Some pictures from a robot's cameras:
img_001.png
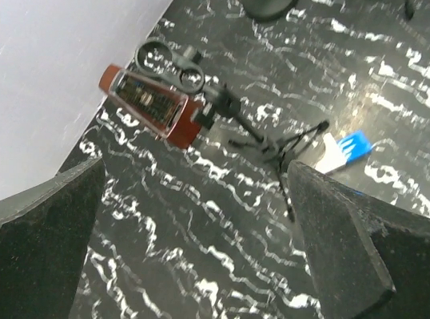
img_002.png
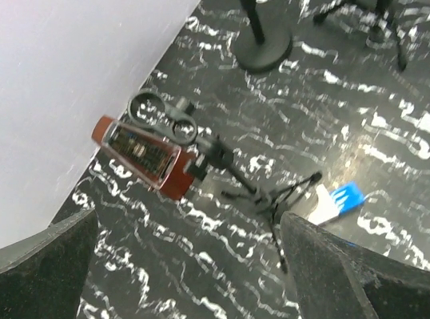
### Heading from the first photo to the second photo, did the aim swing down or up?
Up

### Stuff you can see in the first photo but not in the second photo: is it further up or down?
Down

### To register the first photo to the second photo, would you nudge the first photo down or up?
Down

